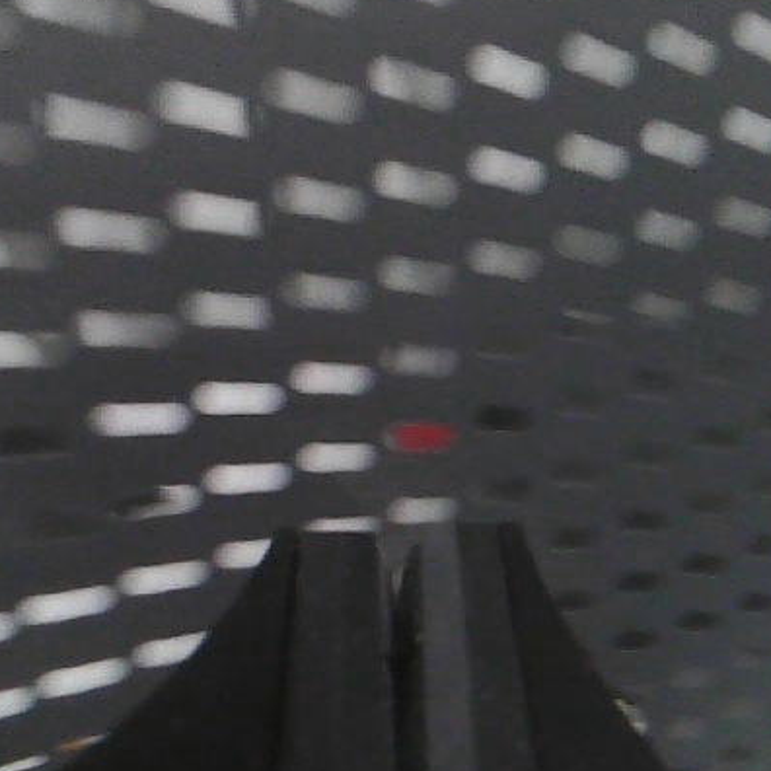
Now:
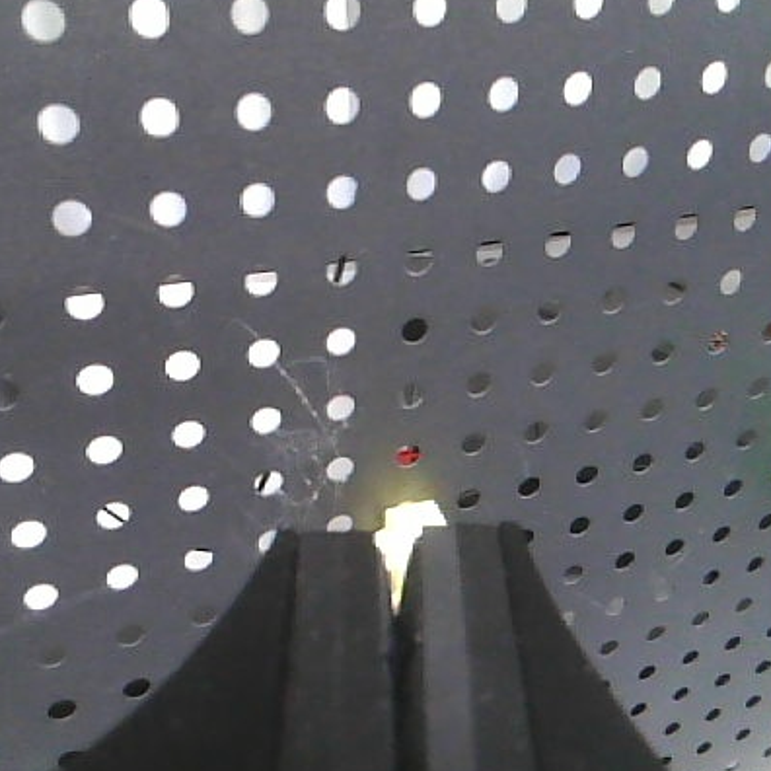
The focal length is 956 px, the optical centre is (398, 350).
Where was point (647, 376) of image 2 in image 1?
[757, 441]
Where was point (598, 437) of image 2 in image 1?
[704, 510]
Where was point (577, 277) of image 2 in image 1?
[670, 334]
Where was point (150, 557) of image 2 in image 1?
hidden
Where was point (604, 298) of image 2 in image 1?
[703, 356]
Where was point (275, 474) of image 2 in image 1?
hidden
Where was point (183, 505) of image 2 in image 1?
hidden
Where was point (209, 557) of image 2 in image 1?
hidden
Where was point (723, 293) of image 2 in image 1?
out of view
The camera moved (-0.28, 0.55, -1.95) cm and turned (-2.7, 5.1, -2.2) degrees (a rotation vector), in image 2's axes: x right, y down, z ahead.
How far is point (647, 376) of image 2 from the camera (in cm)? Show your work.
Match in image 1: (757, 441)
Lens distortion: small
Corrected for the turn = (757, 441) rotated by (2.7, -5.1, 2.2) degrees = (659, 405)
Shift in y = 405 - 376 = 29 px
Pixels from centre = 405 - 350 = 55 px
Depth = (focal length × move down - pixels from centre × move ahead) / shift = (956 × 0.55 - 55 × (-1.95)) / 29 = (525.8 - (-107.25)) / 29 = 633.05 / 29 = 21.8 cm
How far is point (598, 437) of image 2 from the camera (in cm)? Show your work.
Match in image 1: (704, 510)
Lens distortion: small
Corrected for the turn = (704, 510) rotated by (2.7, -5.1, 2.2) degrees = (606, 470)
Shift in y = 470 - 437 = 33 px
Pixels from centre = 470 - 350 = 120 px
Depth = (focal length × move down - pixels from centre × move ahead) / shift = (956 × 0.55 - 120 × (-1.95)) / 33 = (525.8 - (-234)) / 33 = 759.8 / 33 = 23.0 cm
